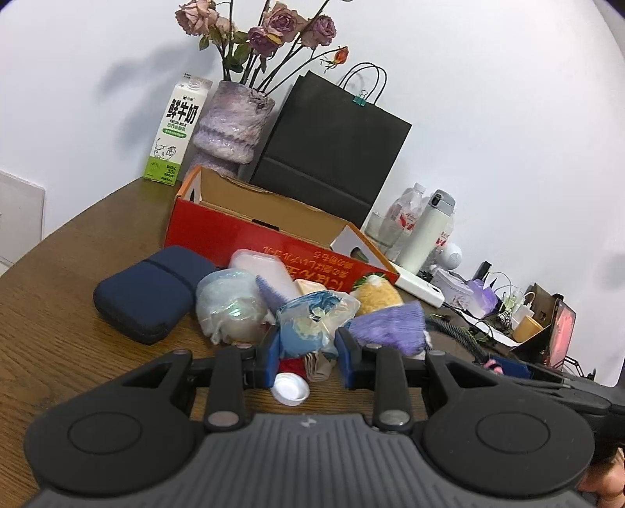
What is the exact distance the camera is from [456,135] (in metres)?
0.684

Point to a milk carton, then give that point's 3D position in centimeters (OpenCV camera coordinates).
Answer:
[176,133], at (-26.4, -25.3, 49.4)

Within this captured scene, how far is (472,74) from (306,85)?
51.4 centimetres

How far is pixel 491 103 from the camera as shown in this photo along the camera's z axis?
0.647 meters

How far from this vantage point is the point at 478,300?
2.195 ft

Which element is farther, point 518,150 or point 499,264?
point 499,264

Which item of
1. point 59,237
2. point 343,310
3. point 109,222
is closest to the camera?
point 343,310

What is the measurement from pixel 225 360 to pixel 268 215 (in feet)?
1.622

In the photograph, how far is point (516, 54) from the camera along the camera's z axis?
1.870 feet

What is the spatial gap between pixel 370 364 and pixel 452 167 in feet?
2.596

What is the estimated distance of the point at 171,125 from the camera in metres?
0.482

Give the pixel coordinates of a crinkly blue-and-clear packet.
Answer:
[313,324]

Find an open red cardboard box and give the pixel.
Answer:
(234, 238)

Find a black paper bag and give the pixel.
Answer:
(332, 149)

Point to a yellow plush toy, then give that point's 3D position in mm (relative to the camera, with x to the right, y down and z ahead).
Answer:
[377, 297], at (77, 40, 324)

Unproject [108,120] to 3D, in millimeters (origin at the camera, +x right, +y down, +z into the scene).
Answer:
(-490, -345, 524)

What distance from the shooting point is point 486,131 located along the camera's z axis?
686 mm

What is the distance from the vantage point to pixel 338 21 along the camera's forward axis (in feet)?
1.684

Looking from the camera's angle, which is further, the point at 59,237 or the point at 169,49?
the point at 169,49

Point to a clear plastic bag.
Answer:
(231, 305)

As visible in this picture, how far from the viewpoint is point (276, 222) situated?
576 millimetres

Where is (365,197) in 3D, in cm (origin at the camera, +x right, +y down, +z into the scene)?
(11.7, -13.5, 60.0)

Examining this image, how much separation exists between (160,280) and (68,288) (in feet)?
0.304
